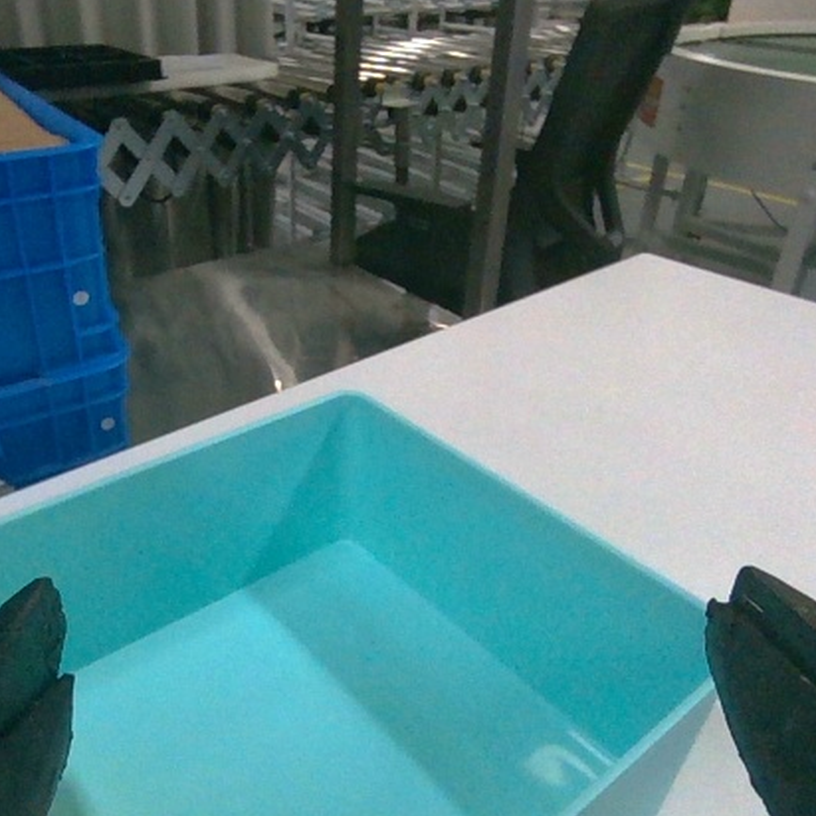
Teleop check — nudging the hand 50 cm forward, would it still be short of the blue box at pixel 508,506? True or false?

false

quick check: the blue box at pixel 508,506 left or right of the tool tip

right

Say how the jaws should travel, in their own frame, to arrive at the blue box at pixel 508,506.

right 7.5 cm, down 15.5 cm and forward 21.7 cm

